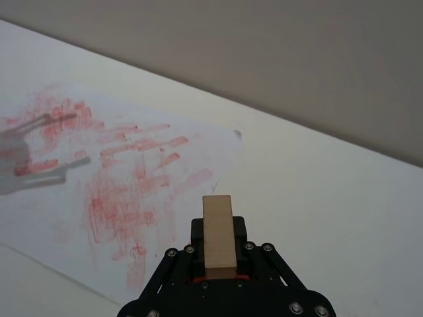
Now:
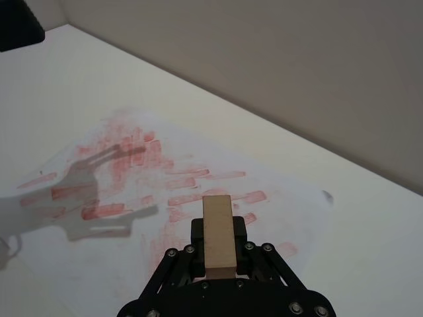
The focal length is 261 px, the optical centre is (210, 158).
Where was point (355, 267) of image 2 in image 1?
[259, 180]
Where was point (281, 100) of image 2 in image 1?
[196, 64]
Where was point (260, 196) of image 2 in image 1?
[182, 140]
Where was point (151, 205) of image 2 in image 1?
[84, 157]
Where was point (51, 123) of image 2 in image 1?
out of view
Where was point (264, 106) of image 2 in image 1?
[183, 73]
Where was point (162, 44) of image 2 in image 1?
[86, 25]
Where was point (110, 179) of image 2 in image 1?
[41, 142]
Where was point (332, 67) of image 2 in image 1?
[228, 27]
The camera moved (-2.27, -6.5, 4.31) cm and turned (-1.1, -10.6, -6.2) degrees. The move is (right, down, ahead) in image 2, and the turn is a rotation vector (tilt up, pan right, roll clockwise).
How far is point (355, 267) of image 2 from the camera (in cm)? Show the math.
Same point in image 1: (259, 180)
Lens distortion: small
With the camera's turn undone = (259, 180) rotated by (1.1, 10.6, 6.2) degrees = (309, 184)
Shift in y = 184 - 267 = -83 px
Pixels from centre = 184 - 158 = 26 px
Depth = (focal length * move down - pixels from centre * move ahead) / shift = (261 * (-6.5) - 26 * 4.31) / (-83) = (-1696.5 - 112.06) / (-83) = -1808.56 / (-83) = 21.8 cm
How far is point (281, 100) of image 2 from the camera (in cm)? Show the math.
Same point in image 1: (196, 64)
Lens distortion: small
With the camera's turn undone = (196, 64) rotated by (1.1, 10.6, 6.2) degrees = (255, 59)
Shift in y = 59 - 100 = -41 px
Pixels from centre = 59 - 158 = -99 px
Depth = (focal length * move down - pixels from centre * move ahead) / shift = (261 * (-6.5) - (-99) * 4.31) / (-41) = (-1696.5 - (-426.69)) / (-41) = -1269.81 / (-41) = 31.0 cm
